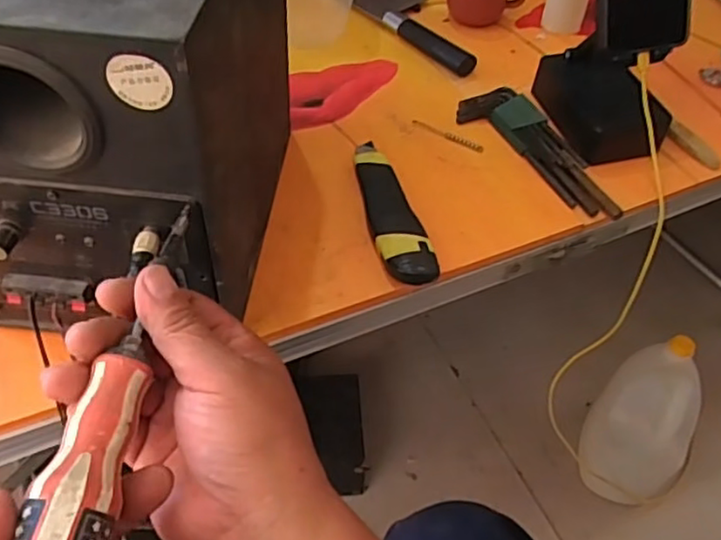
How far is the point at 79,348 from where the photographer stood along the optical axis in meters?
0.265

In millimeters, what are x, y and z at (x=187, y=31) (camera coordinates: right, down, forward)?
(-70, -97, 259)

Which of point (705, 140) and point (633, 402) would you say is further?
point (633, 402)

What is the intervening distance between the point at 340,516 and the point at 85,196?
0.203m

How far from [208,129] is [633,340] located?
1172 mm

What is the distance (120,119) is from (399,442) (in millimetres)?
775

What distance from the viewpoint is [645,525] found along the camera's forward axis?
2.861 feet

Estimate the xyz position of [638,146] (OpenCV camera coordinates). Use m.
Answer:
(0.235, -0.104, 0.541)

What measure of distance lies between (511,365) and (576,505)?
0.735 ft

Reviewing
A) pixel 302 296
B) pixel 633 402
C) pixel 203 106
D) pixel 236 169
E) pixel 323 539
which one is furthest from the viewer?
pixel 633 402

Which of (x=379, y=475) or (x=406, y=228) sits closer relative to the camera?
(x=406, y=228)

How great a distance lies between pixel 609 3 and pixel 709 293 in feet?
2.627

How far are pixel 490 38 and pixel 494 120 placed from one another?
154mm

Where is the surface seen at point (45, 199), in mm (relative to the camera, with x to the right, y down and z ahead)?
(-163, -36, 331)

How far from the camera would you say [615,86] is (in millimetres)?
555

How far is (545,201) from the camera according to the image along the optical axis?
21.01 inches

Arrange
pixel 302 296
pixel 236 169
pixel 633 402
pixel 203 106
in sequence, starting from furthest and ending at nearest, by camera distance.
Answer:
pixel 633 402
pixel 302 296
pixel 236 169
pixel 203 106

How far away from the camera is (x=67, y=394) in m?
0.260

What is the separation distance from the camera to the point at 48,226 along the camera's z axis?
35.1cm

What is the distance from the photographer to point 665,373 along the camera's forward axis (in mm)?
786

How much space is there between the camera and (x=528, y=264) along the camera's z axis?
532mm

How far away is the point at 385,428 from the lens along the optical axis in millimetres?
992

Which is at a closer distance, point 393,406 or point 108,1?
point 108,1
